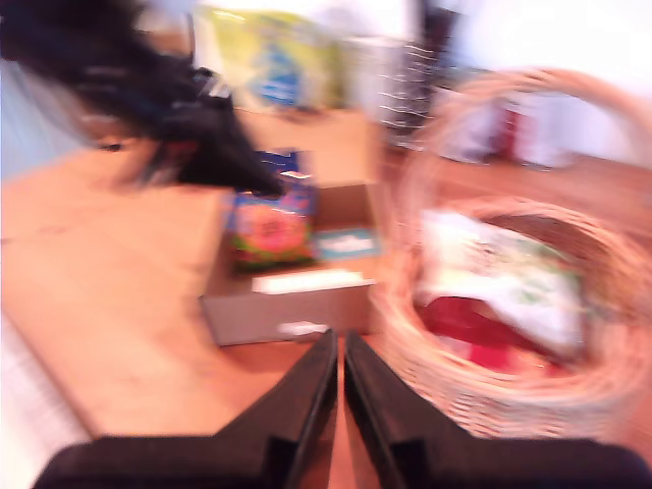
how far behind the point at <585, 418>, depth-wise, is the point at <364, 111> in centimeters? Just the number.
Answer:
52.6
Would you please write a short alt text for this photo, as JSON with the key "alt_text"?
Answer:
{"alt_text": "Blurry view of a tabletop with packets in an open box and in a wicker basket, with black gripper jaws in front."}
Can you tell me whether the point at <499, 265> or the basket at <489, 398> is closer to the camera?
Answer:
basket
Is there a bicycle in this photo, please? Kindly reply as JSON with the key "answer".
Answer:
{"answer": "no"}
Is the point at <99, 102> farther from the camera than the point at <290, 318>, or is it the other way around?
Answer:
point at <290, 318>
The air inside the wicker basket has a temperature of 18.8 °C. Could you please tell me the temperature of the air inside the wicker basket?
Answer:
The air inside the wicker basket is at 18.8 °C.
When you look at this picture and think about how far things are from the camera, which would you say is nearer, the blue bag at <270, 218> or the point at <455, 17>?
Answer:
blue bag at <270, 218>
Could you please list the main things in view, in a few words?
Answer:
Wicker basket, open cardboard box, colourful packets, black grippers, wooden table
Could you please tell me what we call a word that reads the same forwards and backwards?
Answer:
A palindrome
